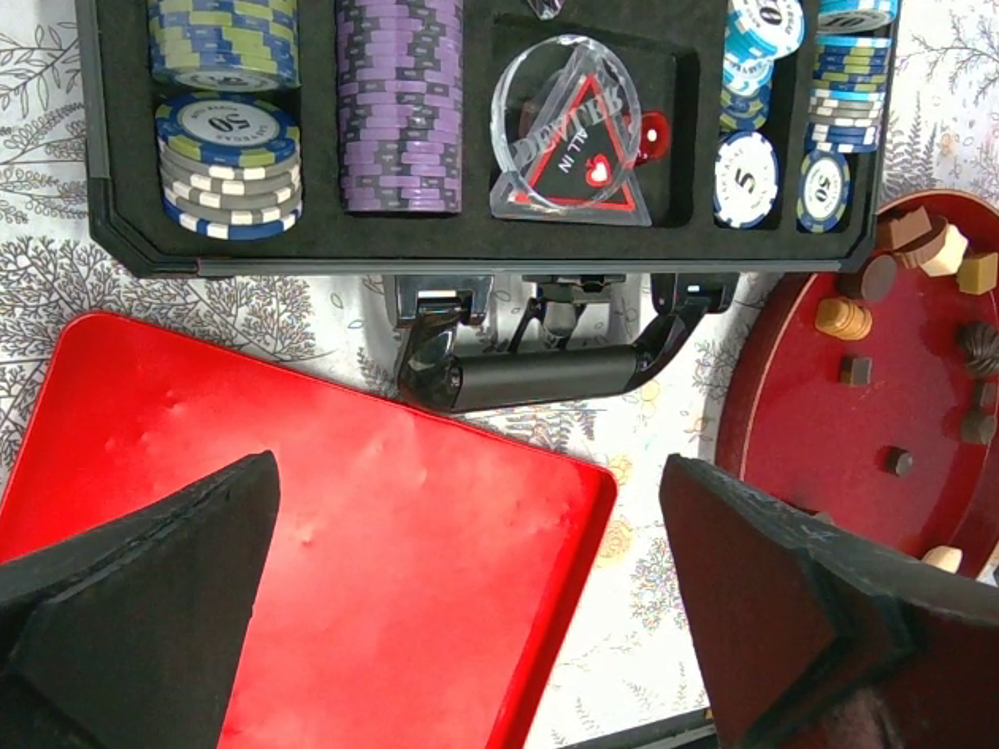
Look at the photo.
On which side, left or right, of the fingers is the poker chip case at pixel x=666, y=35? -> Right.
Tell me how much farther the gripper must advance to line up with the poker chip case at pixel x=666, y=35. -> 18.3 cm.
